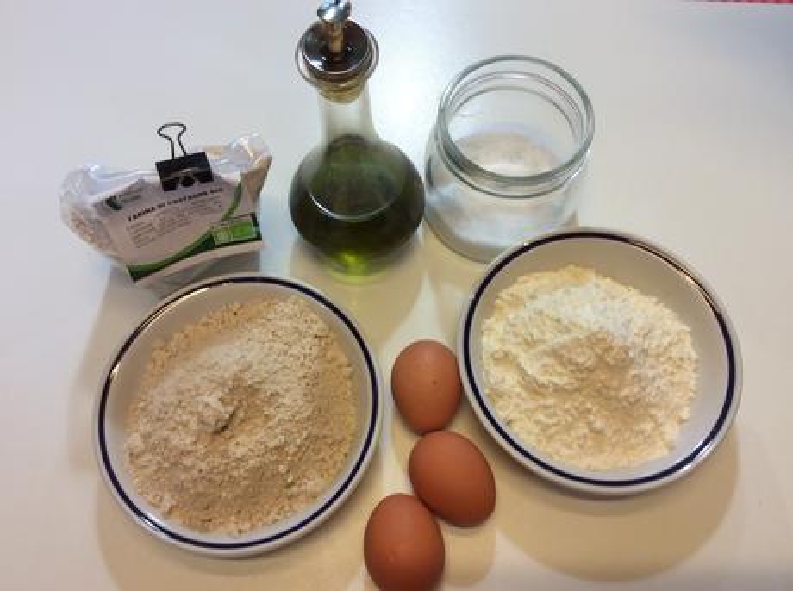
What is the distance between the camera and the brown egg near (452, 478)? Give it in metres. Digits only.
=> 0.665
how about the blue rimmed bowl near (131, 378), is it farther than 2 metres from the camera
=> nope
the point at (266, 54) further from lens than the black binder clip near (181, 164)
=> yep
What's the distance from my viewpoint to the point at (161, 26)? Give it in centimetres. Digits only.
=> 87.0
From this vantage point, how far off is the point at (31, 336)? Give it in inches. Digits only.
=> 29.9
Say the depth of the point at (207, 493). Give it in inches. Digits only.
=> 26.5
